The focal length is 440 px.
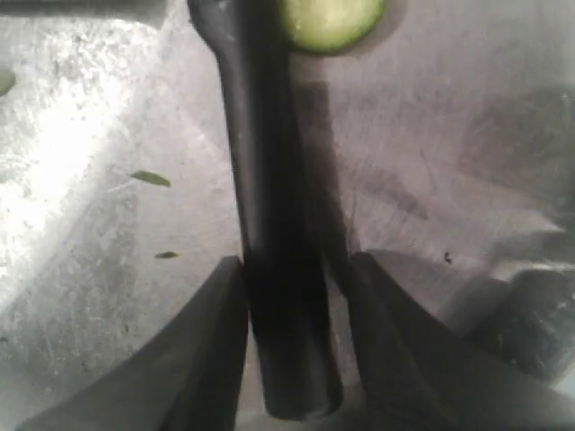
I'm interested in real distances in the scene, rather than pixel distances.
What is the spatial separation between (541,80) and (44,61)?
0.452ft

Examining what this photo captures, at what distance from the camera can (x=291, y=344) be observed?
0.111 meters

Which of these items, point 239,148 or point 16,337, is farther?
point 16,337

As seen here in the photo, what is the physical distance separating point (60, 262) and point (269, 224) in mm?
72

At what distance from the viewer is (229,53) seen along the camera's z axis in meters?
0.105

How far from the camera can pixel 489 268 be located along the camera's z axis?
5.08 inches

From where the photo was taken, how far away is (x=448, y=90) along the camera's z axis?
4.82 inches

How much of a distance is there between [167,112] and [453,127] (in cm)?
8.1

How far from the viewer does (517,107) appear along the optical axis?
0.122 m

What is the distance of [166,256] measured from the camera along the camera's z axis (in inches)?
5.25

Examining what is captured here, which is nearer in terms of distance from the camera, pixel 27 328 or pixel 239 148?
pixel 239 148

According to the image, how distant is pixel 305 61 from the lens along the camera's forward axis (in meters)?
0.123

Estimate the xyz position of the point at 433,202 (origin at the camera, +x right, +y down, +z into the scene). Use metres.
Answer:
(0.042, 0.002, 0.127)

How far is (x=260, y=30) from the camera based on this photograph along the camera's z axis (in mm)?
105

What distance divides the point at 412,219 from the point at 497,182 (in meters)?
0.025

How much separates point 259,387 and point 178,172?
0.070 meters

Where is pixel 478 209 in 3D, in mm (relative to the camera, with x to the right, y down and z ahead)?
(55, 4, 127)

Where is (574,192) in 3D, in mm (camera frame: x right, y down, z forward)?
(80, -1, 124)

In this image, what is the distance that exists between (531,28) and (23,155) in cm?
14.7

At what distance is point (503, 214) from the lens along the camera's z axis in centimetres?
12.7
